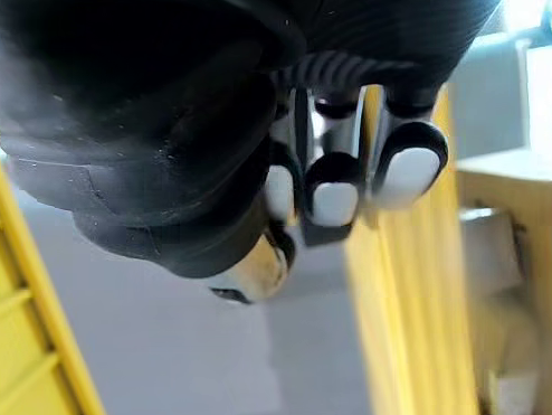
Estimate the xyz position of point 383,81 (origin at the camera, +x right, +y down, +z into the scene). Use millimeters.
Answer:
(30, -35, 95)

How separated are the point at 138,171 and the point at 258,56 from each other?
30mm

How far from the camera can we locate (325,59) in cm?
8.5

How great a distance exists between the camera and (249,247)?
0.304 feet

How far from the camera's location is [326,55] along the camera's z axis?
0.273ft

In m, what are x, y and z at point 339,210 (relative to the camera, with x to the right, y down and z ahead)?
(0.025, 0.001, 0.132)

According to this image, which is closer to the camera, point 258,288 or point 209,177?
point 209,177

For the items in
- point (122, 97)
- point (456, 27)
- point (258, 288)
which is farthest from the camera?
point (258, 288)

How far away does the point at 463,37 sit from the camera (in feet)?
0.26

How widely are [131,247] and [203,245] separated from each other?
18 mm

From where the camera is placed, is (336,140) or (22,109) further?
(336,140)

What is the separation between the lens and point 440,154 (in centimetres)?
11.2

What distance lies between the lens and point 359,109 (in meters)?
0.13

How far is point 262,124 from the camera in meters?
0.07

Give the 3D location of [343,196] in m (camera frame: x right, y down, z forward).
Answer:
(0.025, -0.004, 0.127)

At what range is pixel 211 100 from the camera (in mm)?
59

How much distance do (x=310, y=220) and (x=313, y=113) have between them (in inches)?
1.64

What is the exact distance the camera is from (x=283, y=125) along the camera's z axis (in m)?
0.12

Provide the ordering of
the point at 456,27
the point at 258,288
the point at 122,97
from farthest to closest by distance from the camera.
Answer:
1. the point at 258,288
2. the point at 456,27
3. the point at 122,97

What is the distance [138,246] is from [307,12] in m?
0.06

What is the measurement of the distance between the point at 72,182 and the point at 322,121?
0.09 metres

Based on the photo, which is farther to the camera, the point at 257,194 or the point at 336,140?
the point at 336,140

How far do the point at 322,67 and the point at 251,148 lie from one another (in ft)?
0.11
